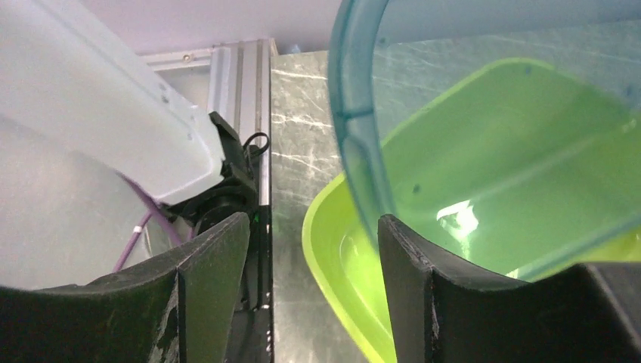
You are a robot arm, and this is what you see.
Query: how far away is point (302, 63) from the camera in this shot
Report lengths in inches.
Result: From the viewpoint of this photo, point (302, 63) is 19.5 inches away.
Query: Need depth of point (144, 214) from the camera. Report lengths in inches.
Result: The camera is separated from point (144, 214) by 15.6 inches.
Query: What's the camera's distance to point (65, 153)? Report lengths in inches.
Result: The range from the camera to point (65, 153) is 17.6 inches.
